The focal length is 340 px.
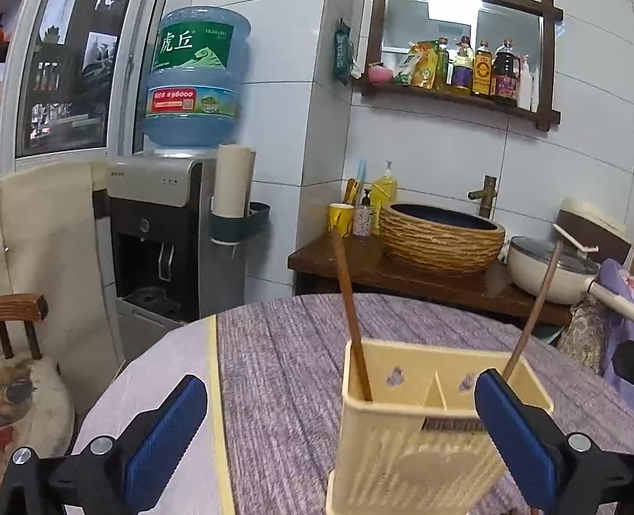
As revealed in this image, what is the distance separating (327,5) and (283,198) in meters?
0.599

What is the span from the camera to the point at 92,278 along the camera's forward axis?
0.801 meters

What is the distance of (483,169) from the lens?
1078 millimetres

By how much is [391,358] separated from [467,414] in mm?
79

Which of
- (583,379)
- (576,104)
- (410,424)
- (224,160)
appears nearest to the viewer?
(410,424)

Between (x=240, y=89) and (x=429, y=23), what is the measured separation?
0.757 m

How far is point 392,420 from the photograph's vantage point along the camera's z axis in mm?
170

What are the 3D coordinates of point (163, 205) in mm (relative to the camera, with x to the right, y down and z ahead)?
(-363, -127, 727)

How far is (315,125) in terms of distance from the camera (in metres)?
0.910

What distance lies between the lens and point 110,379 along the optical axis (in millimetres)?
886

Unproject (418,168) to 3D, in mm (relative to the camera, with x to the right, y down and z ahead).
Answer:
(367, -332, 1158)

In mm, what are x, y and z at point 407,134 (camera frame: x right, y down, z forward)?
(326, -457, 1140)

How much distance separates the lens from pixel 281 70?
2.734 ft

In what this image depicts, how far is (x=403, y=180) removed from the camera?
3.894 ft

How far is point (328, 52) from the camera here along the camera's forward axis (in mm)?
858

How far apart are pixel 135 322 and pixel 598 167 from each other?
1.692 meters

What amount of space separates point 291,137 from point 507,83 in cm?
73.4

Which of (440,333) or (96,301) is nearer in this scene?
(440,333)

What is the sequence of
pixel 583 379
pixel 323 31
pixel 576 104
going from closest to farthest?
pixel 583 379, pixel 323 31, pixel 576 104

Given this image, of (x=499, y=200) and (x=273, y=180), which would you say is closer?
(x=273, y=180)

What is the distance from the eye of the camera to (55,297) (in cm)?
67.7

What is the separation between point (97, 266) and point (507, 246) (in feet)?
4.349
